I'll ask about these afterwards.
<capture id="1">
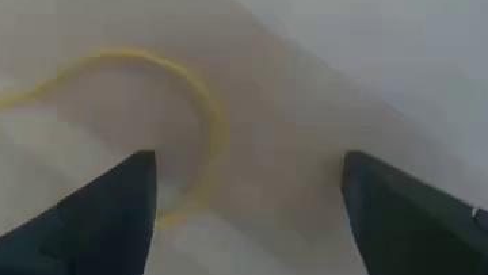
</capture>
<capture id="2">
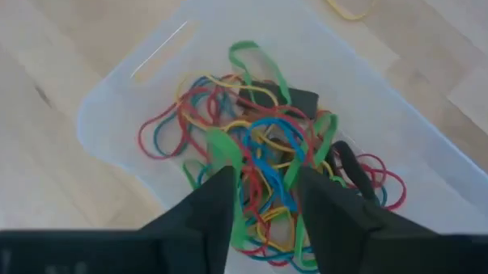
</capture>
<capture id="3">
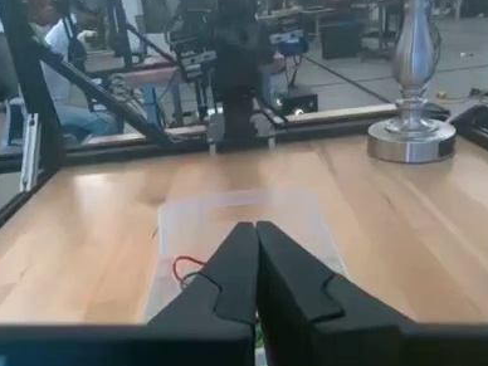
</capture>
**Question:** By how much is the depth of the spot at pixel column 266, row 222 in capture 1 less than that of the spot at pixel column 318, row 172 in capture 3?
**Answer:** 20.1 inches

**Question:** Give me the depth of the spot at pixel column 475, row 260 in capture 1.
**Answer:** Around 2.6 inches

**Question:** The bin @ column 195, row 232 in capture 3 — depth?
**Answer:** Around 19.1 inches

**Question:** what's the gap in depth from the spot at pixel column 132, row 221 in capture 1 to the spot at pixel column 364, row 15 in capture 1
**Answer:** Around 0.9 inches

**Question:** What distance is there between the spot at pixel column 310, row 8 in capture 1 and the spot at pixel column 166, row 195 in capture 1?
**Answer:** Around 2.3 inches

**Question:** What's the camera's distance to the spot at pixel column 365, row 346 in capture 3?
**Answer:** Around 1.9 inches

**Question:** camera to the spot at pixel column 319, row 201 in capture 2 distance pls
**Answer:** Around 3.2 inches

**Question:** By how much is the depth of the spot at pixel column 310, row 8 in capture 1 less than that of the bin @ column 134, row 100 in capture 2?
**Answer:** 4.6 inches

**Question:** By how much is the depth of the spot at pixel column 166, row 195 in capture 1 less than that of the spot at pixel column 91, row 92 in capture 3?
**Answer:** 24.3 inches

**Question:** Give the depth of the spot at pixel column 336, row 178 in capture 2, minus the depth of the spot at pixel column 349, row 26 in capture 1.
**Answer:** 2.9 inches

